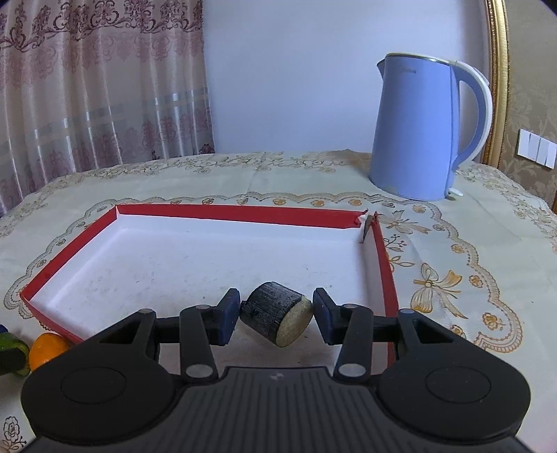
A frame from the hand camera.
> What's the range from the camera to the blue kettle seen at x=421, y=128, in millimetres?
It's 322 millimetres away.
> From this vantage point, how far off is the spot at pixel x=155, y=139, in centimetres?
About 105.5 centimetres.
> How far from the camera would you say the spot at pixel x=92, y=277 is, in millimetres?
It's roughly 229 millimetres from the lens.
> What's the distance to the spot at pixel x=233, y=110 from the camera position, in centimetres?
Depth: 115.3 centimetres.
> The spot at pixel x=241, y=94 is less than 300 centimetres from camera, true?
yep
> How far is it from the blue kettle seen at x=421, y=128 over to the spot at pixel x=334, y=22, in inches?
About 30.6 inches, straight-line.
